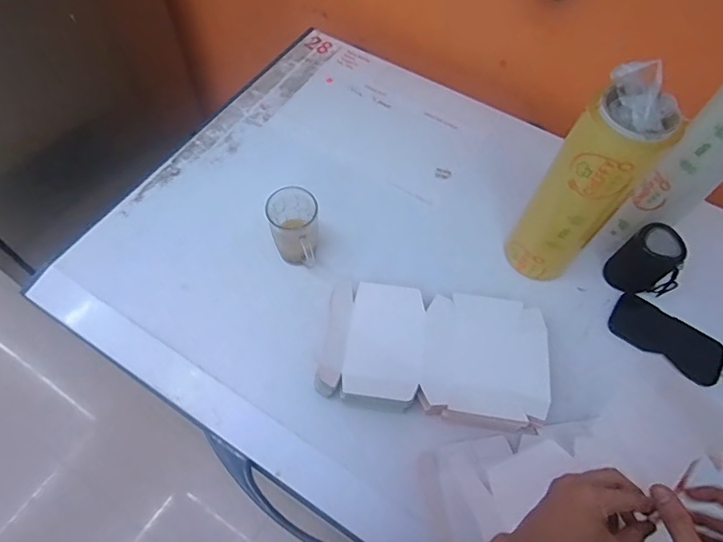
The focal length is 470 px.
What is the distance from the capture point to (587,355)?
72.4 cm

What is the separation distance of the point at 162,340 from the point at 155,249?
6.67 inches

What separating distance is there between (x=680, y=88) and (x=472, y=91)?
39.7 cm

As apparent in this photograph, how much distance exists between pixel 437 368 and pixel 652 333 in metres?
0.373

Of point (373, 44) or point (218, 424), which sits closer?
point (218, 424)

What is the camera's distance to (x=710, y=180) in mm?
678

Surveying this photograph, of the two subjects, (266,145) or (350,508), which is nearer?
(350,508)

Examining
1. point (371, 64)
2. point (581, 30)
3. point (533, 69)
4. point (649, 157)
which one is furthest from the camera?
point (371, 64)

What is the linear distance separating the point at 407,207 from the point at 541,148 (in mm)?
286

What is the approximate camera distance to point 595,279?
0.810 m

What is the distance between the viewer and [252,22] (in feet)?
3.850

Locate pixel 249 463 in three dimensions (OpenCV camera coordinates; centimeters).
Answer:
(-15.7, 26.9, 65.3)

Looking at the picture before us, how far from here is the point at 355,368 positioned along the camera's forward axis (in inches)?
26.03

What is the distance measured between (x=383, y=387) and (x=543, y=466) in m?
0.221

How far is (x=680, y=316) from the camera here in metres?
0.768

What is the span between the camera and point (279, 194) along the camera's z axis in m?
0.712

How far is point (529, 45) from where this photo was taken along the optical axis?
906mm

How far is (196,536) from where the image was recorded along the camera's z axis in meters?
1.443

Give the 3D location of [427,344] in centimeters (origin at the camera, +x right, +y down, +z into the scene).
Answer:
(9.4, 10.6, 67.4)

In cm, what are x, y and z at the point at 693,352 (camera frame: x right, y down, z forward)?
(52.5, 12.9, 75.2)

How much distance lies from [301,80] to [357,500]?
825 millimetres

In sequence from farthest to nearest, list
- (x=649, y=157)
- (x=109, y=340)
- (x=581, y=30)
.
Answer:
1. (x=581, y=30)
2. (x=109, y=340)
3. (x=649, y=157)

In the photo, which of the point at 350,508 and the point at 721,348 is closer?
the point at 350,508
